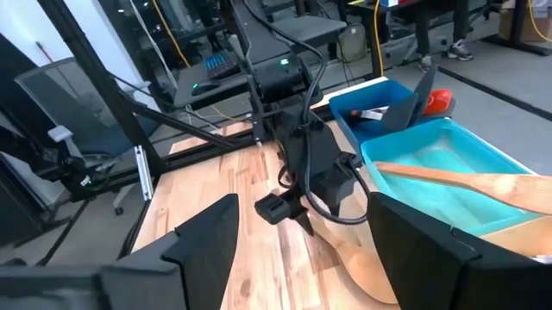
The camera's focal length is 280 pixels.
Operator: What is the current distance between the fingertips and the wooden spoon seen at (360, 261) in cm?
Robot: ~35.4 cm
Operator: Check whether the wooden spatula seen at (522, 190) sits less than 80 cm away from the jaw tips.
Robot: Yes
Operator: Please say if the handle seen at (435, 176) is on the left or right of the tool.
Robot: Right
